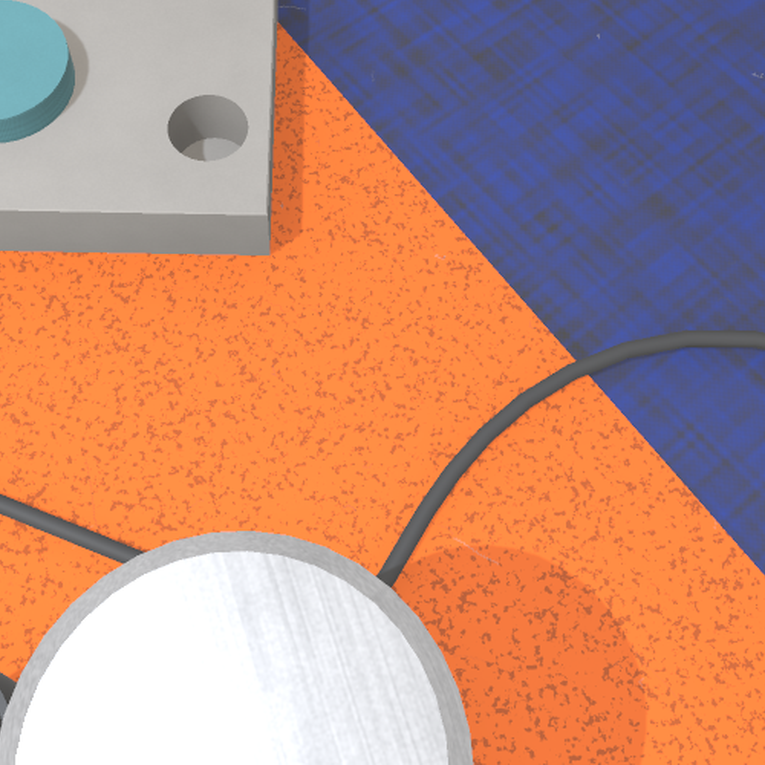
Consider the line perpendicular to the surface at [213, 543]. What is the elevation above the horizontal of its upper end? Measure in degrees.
45°
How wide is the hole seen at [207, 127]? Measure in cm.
2.4 cm
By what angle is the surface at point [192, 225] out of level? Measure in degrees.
90°
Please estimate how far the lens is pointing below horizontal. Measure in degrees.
67°
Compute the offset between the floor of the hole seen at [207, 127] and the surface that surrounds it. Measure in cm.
2.1 cm
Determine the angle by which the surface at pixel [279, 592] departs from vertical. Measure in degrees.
90°
